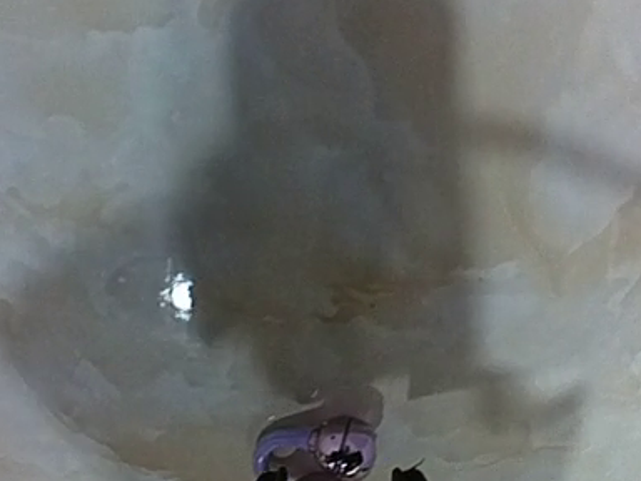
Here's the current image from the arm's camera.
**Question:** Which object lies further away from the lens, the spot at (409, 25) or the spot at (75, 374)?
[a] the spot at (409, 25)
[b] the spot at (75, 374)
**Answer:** [b] the spot at (75, 374)

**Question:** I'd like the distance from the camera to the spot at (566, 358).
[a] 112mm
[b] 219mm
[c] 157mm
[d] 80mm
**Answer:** [a] 112mm

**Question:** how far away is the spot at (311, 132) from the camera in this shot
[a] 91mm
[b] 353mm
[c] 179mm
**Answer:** [a] 91mm

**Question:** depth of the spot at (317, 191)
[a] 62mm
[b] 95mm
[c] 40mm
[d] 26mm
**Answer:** [b] 95mm

